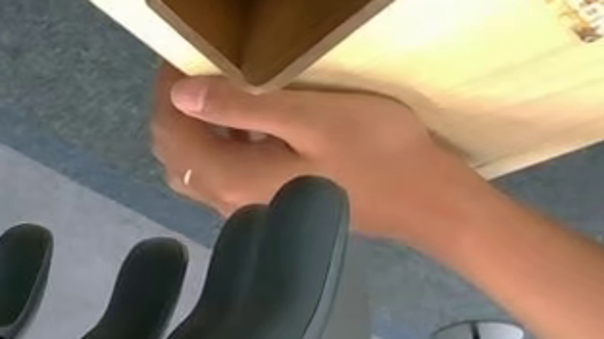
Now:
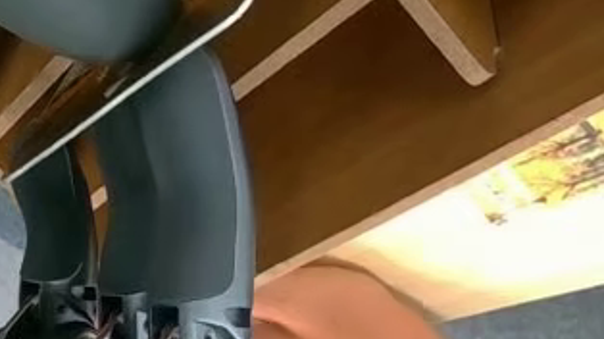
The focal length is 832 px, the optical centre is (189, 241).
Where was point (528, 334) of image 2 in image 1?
[587, 224]
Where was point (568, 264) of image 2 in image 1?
out of view
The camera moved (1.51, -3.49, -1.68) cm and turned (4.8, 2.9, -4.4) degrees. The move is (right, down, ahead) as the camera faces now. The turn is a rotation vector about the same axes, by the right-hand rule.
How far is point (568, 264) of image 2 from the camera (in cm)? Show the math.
Same point in image 1: out of view, so can't triangulate
Depth by eye ≈ 40.7 cm
